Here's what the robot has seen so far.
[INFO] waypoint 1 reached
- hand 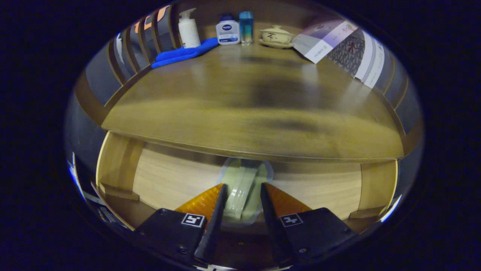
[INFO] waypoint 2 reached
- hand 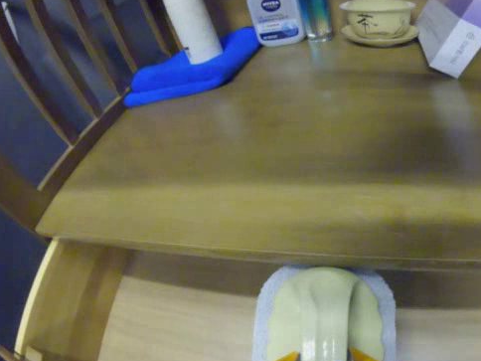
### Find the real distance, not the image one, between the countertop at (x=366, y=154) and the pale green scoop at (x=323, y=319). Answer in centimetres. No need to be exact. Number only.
12

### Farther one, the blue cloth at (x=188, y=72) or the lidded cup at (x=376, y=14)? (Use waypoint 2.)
blue cloth

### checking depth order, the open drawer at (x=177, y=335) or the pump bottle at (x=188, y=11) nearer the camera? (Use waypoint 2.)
open drawer

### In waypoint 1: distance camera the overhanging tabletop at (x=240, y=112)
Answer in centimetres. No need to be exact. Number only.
9

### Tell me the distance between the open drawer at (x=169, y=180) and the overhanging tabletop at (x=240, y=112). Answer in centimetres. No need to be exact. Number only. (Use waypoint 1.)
19

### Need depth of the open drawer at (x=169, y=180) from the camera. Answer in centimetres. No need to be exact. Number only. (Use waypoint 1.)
17

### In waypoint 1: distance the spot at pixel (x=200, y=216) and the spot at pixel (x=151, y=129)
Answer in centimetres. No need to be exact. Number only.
9

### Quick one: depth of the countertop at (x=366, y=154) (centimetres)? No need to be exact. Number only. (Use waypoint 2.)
18

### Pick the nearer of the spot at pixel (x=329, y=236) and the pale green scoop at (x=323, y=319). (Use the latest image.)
pale green scoop at (x=323, y=319)

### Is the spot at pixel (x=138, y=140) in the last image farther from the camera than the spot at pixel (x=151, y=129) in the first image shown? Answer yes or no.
yes

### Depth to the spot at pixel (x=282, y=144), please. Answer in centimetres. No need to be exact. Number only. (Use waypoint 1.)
7

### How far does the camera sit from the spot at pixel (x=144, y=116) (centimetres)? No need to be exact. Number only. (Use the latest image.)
33

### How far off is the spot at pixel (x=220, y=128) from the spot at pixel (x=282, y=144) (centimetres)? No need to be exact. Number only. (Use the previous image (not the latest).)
4

